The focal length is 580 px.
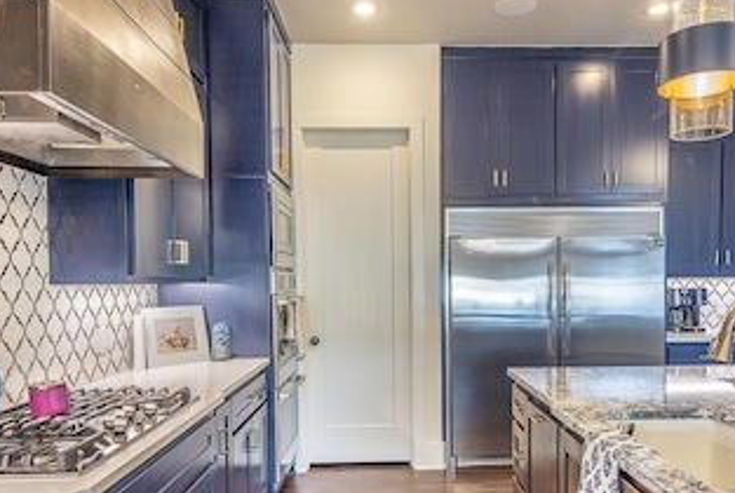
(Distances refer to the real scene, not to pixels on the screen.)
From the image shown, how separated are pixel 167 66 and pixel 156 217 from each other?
709 millimetres

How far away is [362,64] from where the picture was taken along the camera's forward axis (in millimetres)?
4214

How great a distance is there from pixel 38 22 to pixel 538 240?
3286mm

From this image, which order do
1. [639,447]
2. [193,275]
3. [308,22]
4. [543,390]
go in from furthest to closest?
[308,22] > [193,275] > [543,390] > [639,447]

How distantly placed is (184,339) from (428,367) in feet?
5.79

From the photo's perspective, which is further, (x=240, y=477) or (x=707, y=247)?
(x=707, y=247)

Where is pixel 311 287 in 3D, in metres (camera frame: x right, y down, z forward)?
(-0.40, 0.33, 4.23)

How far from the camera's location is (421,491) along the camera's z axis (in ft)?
11.5

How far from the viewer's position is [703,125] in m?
2.49

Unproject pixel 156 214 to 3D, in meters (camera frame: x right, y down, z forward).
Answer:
(-0.92, -0.12, 2.59)

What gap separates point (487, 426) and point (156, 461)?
2.82 m

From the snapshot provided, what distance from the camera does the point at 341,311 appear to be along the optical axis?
422 centimetres

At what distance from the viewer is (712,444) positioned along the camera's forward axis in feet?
5.74

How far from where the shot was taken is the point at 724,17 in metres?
2.15

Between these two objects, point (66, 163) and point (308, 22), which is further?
point (308, 22)

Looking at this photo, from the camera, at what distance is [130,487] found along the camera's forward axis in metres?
1.40

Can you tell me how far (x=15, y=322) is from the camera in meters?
2.08

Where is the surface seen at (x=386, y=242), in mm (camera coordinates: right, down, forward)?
(149, 6, 4258)

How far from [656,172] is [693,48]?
2443 mm

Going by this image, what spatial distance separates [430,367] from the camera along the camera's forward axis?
4.06 meters

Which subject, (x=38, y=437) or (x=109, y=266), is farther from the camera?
(x=109, y=266)

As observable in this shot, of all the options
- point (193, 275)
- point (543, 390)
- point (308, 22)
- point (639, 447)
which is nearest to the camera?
point (639, 447)

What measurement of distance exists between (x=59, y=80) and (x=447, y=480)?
10.8ft
